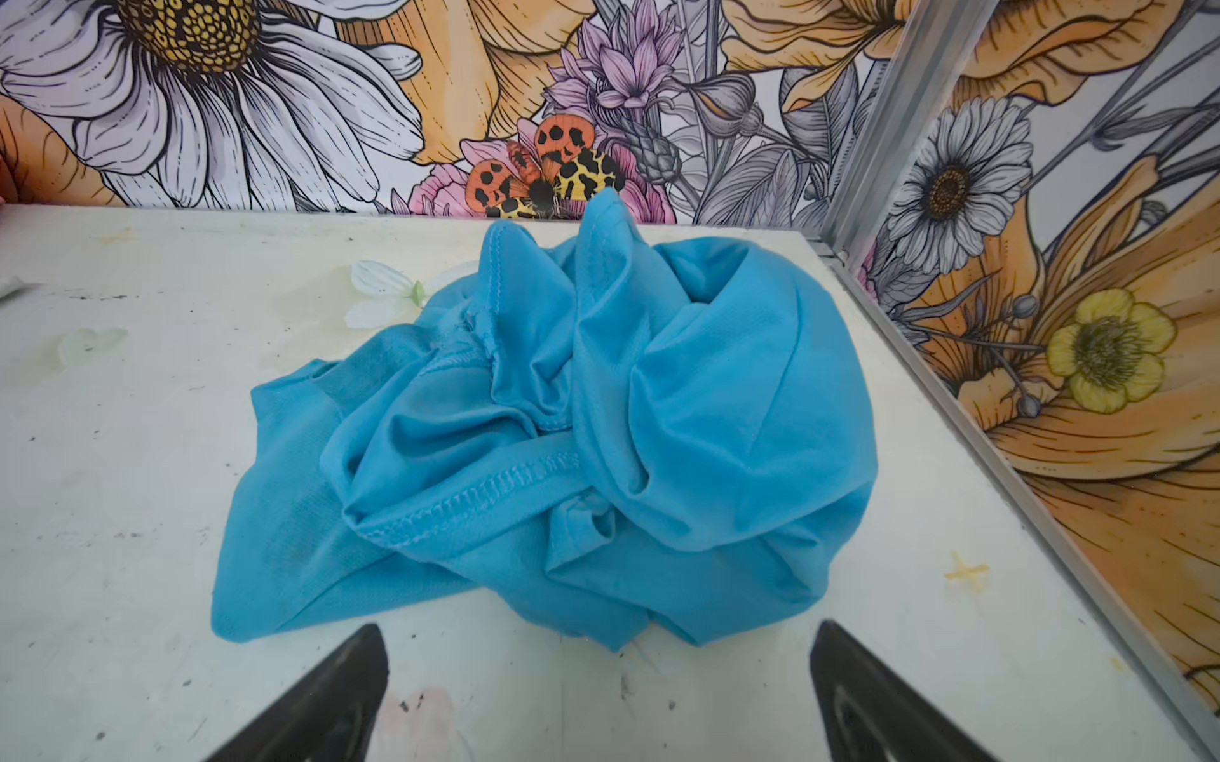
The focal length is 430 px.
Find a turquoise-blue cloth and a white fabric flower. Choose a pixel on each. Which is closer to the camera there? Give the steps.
Turquoise-blue cloth: pixel (599, 446), depth: about 14.3 cm
White fabric flower: pixel (963, 186), depth: about 33.5 cm
Depths: 14.3 < 33.5
Closer: turquoise-blue cloth
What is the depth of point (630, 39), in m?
0.343
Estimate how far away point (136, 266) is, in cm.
31.1
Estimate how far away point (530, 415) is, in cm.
18.4
